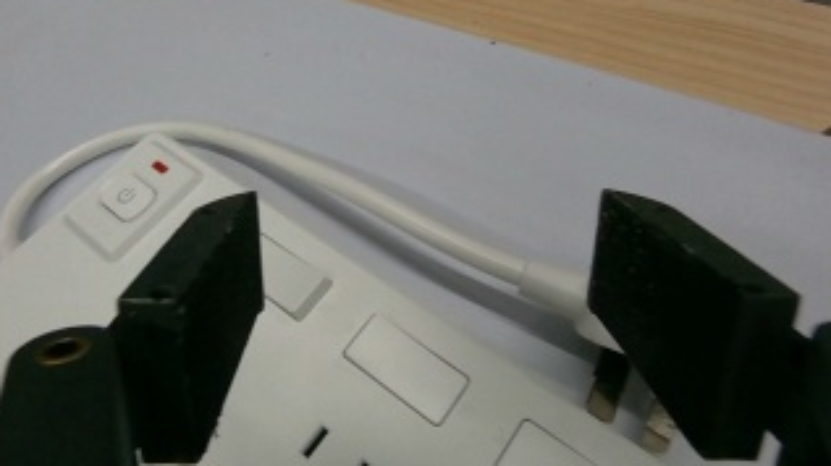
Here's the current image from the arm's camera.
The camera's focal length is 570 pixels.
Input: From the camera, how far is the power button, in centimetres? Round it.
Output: 18 cm.
